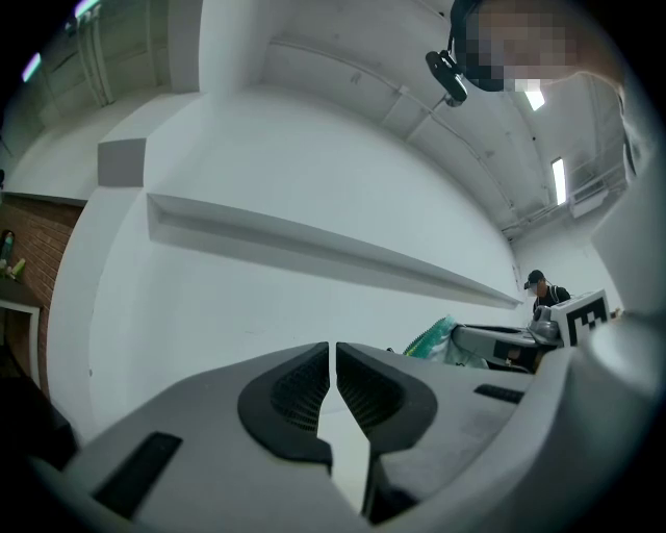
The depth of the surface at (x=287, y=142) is 740 millimetres.
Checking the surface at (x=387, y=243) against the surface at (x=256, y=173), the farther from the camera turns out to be the surface at (x=387, y=243).
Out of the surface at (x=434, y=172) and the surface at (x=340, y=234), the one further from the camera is the surface at (x=434, y=172).
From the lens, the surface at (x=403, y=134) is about 1420 millimetres away.
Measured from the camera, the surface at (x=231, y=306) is 556 millimetres away.
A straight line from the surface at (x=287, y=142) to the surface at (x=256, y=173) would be 335 millimetres long.
